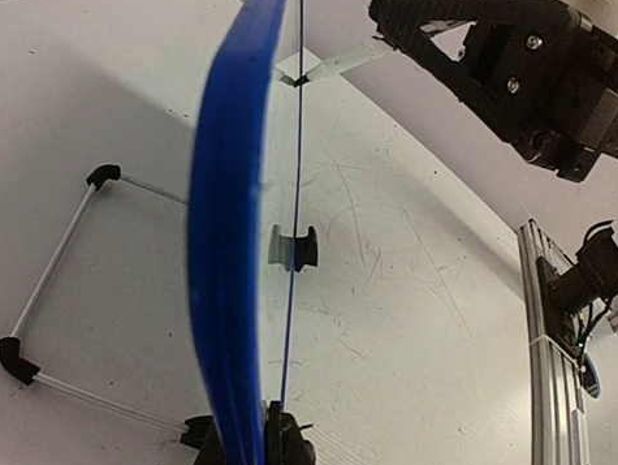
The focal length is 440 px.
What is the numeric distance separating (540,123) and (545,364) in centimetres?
41.2

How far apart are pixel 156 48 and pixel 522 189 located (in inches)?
24.94

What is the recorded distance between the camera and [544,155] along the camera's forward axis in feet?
0.575

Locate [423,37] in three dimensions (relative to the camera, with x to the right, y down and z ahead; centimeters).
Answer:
(4.8, -7.7, 16.3)

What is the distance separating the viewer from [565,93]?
166mm

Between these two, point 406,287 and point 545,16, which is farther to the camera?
point 406,287

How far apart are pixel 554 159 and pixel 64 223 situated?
0.272 metres

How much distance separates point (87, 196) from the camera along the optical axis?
26.8cm

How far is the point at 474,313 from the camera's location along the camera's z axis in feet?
1.533

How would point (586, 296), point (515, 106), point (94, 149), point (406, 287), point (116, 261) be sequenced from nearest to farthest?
point (515, 106)
point (116, 261)
point (94, 149)
point (406, 287)
point (586, 296)

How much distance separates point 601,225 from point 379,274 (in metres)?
0.562

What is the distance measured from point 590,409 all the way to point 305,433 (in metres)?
0.458

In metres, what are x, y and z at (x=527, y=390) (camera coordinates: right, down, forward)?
(0.246, 0.176, 0.435)

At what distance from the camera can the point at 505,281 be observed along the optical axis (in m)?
0.575

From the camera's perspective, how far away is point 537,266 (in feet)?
2.136

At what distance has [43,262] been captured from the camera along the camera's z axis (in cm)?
22.1

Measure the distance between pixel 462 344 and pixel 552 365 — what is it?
175 mm

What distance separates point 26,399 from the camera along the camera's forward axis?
0.561 ft

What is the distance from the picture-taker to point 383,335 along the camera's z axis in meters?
0.355

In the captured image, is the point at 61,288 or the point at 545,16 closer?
the point at 545,16

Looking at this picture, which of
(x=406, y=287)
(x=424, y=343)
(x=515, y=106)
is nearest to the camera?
(x=515, y=106)

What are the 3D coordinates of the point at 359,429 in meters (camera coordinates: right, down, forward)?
(0.036, 0.132, 0.279)
